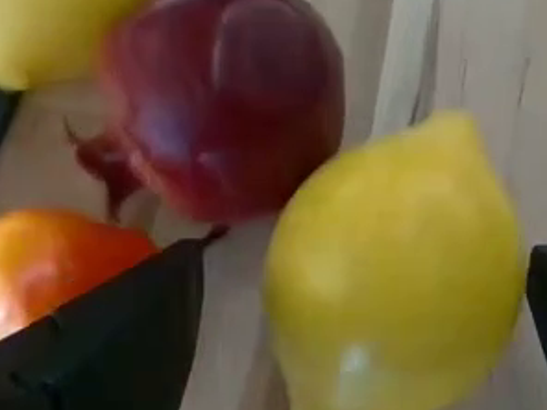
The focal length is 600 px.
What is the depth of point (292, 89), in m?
0.106
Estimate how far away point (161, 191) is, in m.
0.110
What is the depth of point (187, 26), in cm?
10.6
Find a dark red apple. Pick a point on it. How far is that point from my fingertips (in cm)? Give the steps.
Where the fingertips would meet: pixel (370, 281), depth ≈ 11.0 cm
Dark red apple: pixel (220, 89), depth ≈ 10.3 cm
Forward = object depth − fingertip depth = 10.3 − 11.0 = -0.7 cm
Right of the fingertips ≈ -2.6 cm
Down from the fingertips ≈ -3.4 cm
Total distance = √(forward² + right² + down²) = √((-0.7)² + (-2.6)² + (-3.4)²) = 4.3 cm
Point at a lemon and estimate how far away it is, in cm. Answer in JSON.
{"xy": [390, 277], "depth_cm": 9.0}
